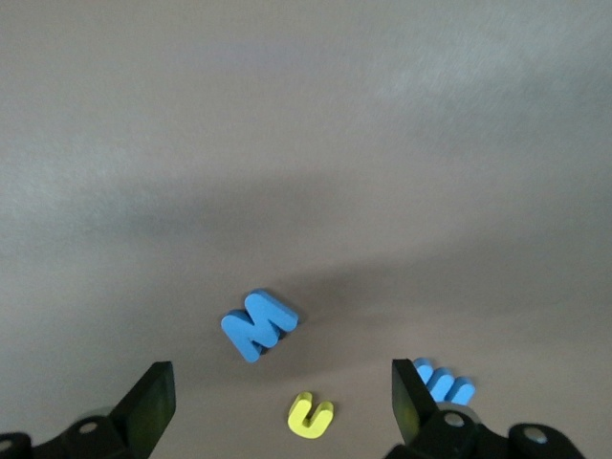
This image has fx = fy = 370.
lateral and vertical end effector move to the blue letter:
16 mm to the left; 2 mm up.
